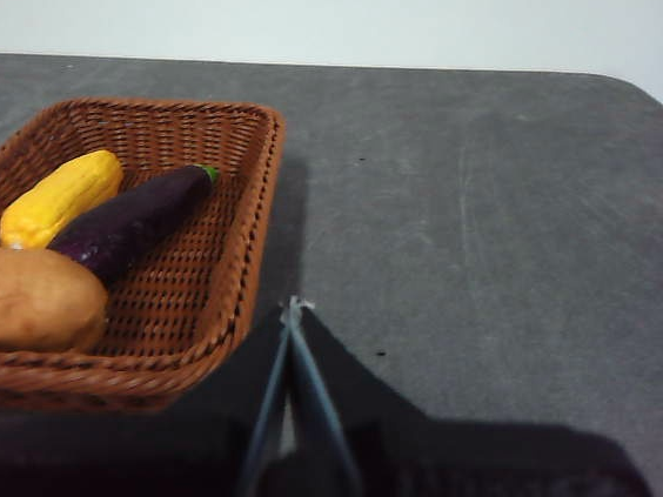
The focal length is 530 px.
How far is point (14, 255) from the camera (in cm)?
25.3
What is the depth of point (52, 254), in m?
0.260
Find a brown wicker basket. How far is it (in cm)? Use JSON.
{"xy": [181, 309], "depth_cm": 31.2}
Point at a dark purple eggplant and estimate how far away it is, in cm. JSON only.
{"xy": [105, 239], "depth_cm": 30.4}
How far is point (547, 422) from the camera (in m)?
0.270
